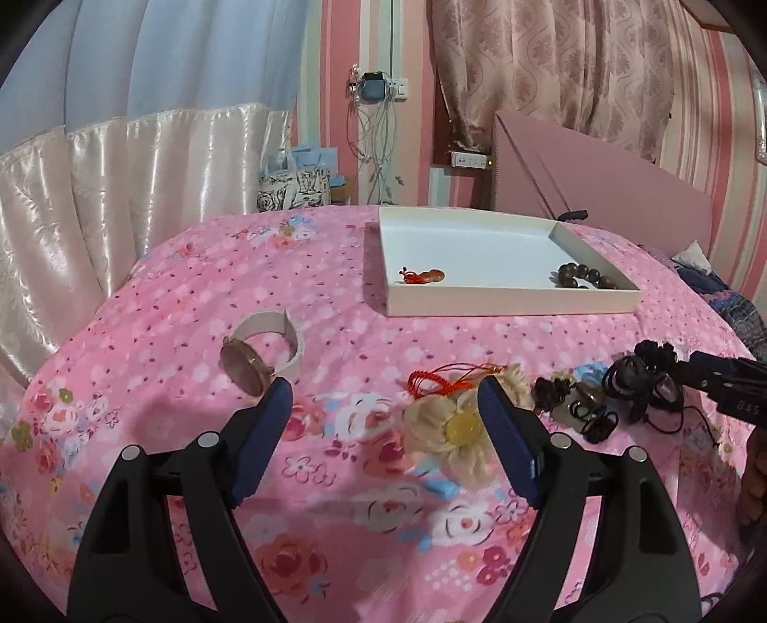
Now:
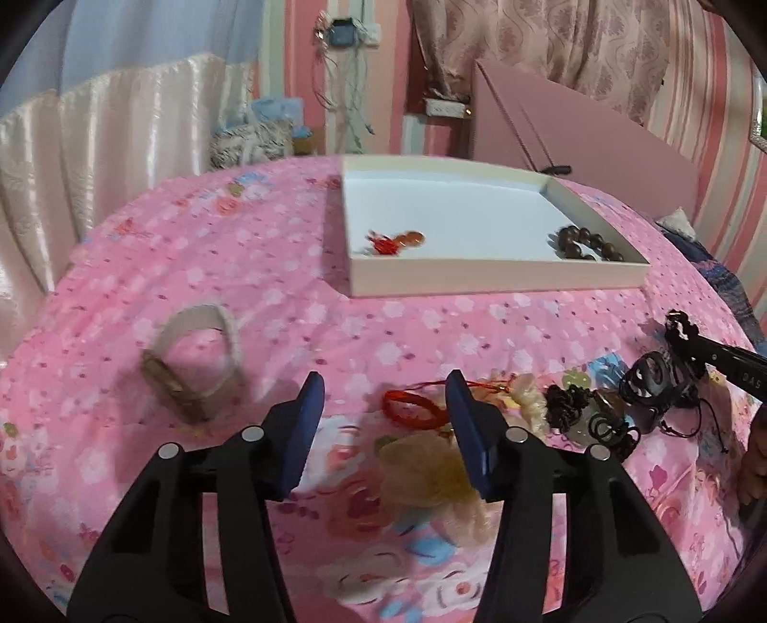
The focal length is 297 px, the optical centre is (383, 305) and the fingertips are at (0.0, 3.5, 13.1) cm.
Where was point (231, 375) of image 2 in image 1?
[296, 363]
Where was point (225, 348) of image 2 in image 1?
[288, 345]
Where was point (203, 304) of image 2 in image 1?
[272, 312]
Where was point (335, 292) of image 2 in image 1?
[374, 312]
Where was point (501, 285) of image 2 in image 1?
[505, 310]
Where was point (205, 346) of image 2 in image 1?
[270, 344]
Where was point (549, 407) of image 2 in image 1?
[536, 392]
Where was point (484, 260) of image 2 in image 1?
[490, 289]
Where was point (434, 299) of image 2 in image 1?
[450, 319]
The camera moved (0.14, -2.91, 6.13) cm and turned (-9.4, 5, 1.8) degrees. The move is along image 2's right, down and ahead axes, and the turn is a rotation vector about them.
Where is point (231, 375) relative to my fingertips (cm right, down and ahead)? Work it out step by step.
Match in image 1: (296, 363)
Lens distortion: too large to triangulate
Depth by eye ~ 13.7 cm
Right of the camera ~ -7.9 cm
Down from the camera ~ 3.6 cm
From the fingertips = (right, down, depth) - fingertips = (-7.9, 3.6, 13.7) - (0.0, 3.5, 13.1) = (-7.9, 0.1, 0.6) cm
Between the fingers? no
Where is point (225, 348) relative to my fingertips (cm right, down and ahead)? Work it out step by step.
Match in image 1: (288, 345)
Lens distortion: large, but it mostly cancels out here
Without the rotation = (288, 345) rotated by (9.4, -5, -1.8) degrees = (260, 300)
Disparity in y = 300 - 348 = -48 px
Pixels from centre = 300 - 305 = -5 px
Depth = (focal length * move down - pixels from centre * move ahead) / disparity = (297 * (-2.91) - (-5) * 6.13) / (-48) = (-864.27 - (-30.65)) / (-48) = -833.62 / (-48) = 17.4 cm
Right of the camera ~ -10.4 cm
Down from the camera ~ 2.8 cm
From the fingertips = (right, down, depth) - fingertips = (-10.4, 2.8, 17.4) - (0.0, 3.5, 13.1) = (-10.4, -0.7, 4.3) cm
Between the fingers? no
